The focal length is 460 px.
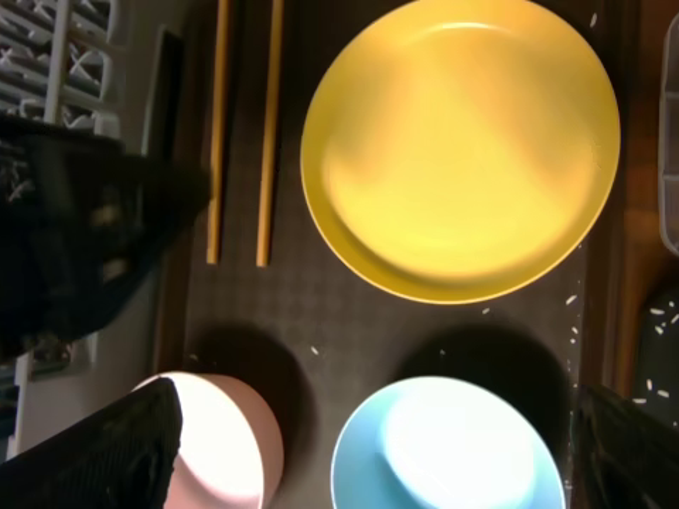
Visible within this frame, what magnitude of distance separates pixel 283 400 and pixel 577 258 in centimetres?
21.0

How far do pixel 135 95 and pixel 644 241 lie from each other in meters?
0.336

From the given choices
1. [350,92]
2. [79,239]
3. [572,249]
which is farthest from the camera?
[350,92]

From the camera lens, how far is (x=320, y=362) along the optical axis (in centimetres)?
30.8

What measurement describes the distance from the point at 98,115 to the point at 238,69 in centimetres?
10.1

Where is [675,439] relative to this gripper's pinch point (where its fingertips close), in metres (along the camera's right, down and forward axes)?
(0.044, -0.007, -0.030)

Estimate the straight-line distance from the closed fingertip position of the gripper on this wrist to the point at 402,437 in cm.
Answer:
20.7

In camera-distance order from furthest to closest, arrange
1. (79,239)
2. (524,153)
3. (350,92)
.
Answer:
(350,92)
(524,153)
(79,239)

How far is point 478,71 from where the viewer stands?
27.6 cm

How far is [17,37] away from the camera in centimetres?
39.0

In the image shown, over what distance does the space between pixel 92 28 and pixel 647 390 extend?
0.394 metres

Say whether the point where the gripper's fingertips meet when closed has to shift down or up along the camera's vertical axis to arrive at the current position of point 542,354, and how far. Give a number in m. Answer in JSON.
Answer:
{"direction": "down", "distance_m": 0.023}

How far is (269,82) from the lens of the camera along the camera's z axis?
1.091ft

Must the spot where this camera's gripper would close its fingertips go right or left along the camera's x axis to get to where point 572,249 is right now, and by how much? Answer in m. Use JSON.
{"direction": "right", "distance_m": 0.119}

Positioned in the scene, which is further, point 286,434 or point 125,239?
point 286,434

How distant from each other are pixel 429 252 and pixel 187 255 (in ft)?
0.601

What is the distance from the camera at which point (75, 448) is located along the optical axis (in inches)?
2.68

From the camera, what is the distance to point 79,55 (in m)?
0.295

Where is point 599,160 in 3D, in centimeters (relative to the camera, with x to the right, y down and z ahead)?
(14.2, -5.1, 24.0)

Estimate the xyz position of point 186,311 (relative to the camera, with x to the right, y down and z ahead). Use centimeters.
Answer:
(-11.4, 4.3, 35.1)

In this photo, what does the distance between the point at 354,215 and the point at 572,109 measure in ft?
0.474

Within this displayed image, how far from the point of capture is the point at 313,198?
11.74 inches

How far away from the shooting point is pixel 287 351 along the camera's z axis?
1.044ft

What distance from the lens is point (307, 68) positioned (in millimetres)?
324

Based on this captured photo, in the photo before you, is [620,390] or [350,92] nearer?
[620,390]

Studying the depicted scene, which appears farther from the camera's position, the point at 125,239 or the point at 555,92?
the point at 555,92

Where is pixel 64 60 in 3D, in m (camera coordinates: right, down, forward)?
(-0.162, -0.115, 0.281)
